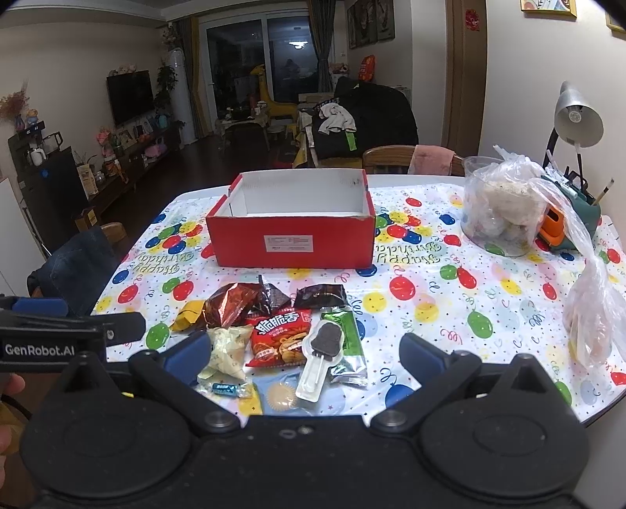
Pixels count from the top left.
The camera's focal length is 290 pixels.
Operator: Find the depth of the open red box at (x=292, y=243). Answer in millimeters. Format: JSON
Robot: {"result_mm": 482}
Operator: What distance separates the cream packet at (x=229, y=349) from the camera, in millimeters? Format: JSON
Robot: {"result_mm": 342}
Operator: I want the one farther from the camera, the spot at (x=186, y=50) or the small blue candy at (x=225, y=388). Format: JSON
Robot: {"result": "spot at (x=186, y=50)"}
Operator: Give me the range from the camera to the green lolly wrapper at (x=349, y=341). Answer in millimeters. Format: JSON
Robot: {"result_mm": 367}
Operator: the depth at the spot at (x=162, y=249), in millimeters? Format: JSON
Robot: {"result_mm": 600}
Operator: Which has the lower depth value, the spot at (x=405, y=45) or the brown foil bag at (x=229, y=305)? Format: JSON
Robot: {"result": "brown foil bag at (x=229, y=305)"}
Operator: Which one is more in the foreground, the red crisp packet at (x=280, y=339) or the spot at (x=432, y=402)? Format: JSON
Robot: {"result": "spot at (x=432, y=402)"}
